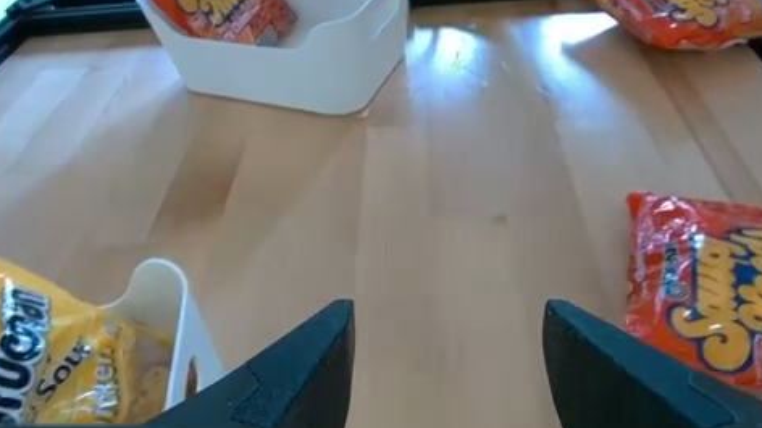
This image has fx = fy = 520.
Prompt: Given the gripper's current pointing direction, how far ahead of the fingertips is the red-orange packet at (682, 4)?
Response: 35.9 centimetres

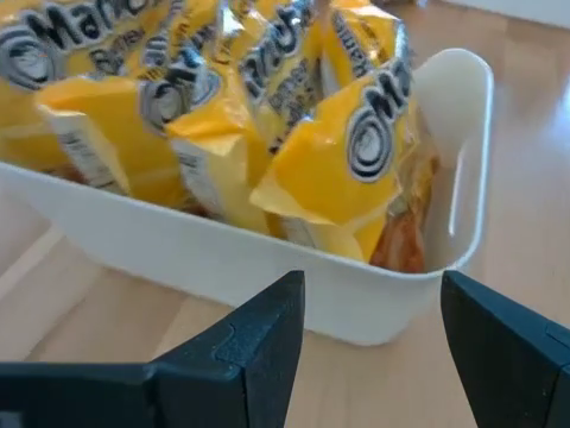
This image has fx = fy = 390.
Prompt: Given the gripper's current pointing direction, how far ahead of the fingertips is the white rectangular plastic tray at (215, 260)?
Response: 3.4 centimetres

